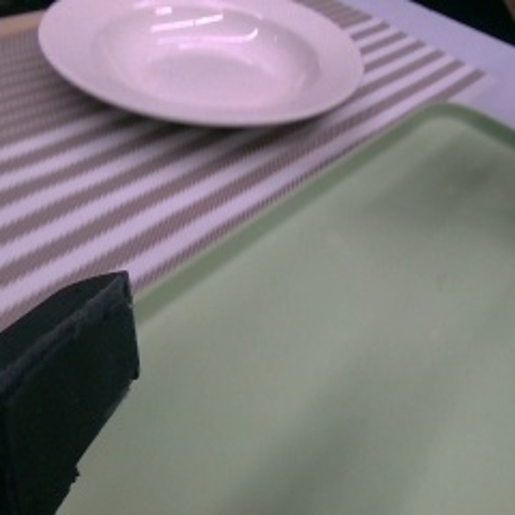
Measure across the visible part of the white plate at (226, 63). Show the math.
Real size: about 19.7 cm
Edges: (50, 63), (361, 63)
Size in pixels = 361 - 50 = 311 px
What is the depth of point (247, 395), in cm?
18.4
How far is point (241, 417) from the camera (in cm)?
17.8
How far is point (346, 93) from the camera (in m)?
0.296
